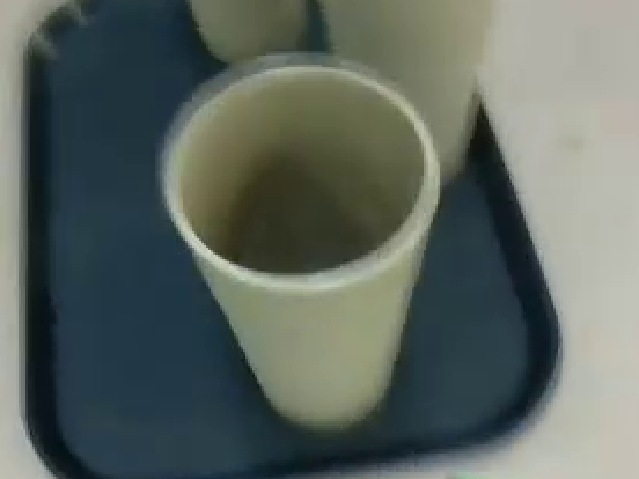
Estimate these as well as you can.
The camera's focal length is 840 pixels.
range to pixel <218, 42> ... 48.5 cm
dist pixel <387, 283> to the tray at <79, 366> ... 20.8 cm
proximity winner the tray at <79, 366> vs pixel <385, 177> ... pixel <385, 177>
